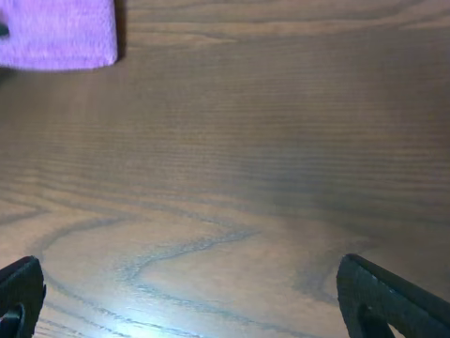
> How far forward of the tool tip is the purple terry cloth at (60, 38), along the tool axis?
around 0.263 m
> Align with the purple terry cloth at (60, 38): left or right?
left
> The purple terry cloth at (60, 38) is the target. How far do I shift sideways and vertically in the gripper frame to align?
left by 0.130 m; up by 0.062 m
